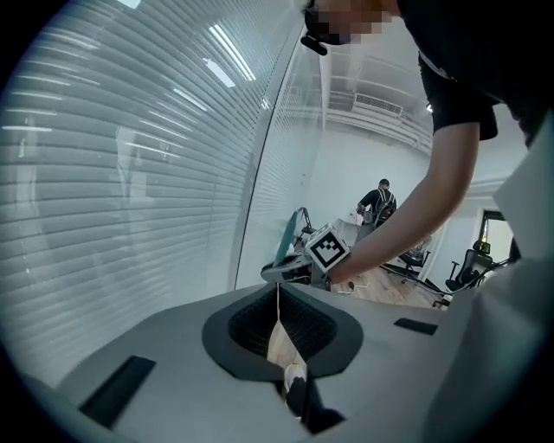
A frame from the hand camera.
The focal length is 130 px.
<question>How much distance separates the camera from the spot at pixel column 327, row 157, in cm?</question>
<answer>235.7cm</answer>
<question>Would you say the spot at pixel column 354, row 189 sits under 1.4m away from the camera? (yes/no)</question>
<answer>no</answer>
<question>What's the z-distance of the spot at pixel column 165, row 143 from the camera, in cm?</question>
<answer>16.4cm</answer>
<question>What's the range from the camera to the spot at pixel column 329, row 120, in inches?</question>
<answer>86.6in</answer>
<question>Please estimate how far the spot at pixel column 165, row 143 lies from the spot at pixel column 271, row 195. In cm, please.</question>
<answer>55.9cm</answer>
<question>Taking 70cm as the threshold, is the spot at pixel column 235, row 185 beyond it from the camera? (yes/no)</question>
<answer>no</answer>
